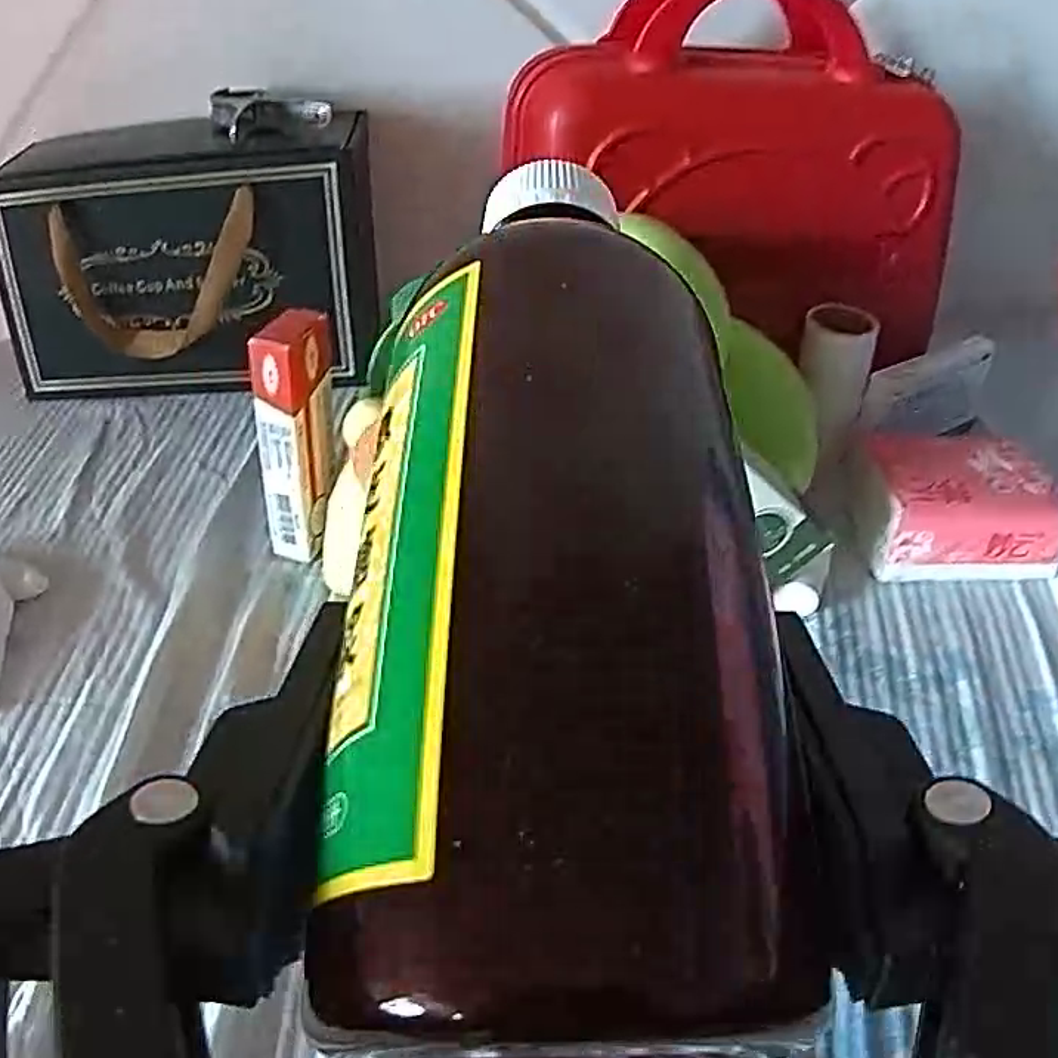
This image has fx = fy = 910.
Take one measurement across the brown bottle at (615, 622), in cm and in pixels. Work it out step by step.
Physical span ~ 4.5 cm
Edge pixels: (349, 622), (772, 622)
Span in the image = 772 - 349 = 423 px
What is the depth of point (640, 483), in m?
0.10
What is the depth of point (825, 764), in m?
0.09
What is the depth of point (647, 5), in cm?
54.9
